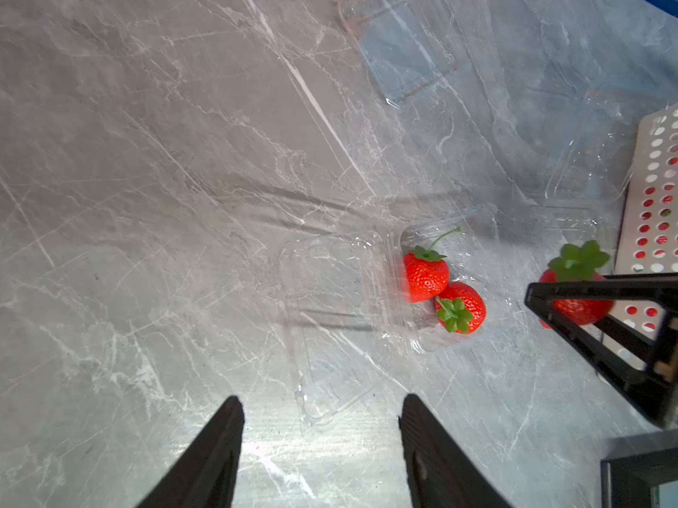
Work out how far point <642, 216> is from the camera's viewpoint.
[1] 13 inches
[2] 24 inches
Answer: 1
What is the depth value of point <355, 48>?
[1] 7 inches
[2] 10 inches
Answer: 2
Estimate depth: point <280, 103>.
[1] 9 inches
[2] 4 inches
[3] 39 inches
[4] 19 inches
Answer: 1
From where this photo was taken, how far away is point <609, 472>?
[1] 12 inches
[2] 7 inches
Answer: 1
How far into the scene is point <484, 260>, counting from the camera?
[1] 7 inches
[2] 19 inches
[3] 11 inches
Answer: 3
